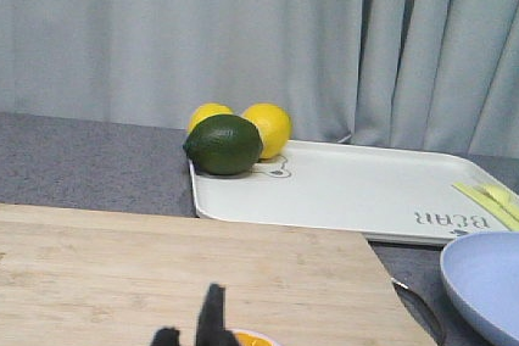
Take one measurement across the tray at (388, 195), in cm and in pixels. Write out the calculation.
Real size ≈ 32.6 cm
Edges: (191, 177), (474, 203)
Apparent size = √((474 − 191)² + (203 − 177)²) = 284 px
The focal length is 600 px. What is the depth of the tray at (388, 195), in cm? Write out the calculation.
Distance from the camera = focal length × real size / apparent size = 600 × 32.6 / 284 = 68.9 cm
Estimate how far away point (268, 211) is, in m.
0.604
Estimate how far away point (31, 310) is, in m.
0.384
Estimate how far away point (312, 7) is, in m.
0.777
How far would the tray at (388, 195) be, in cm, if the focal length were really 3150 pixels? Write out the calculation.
Distance from the camera = focal length × real size / apparent size = 3150 × 32.6 / 284 = 361.6 cm
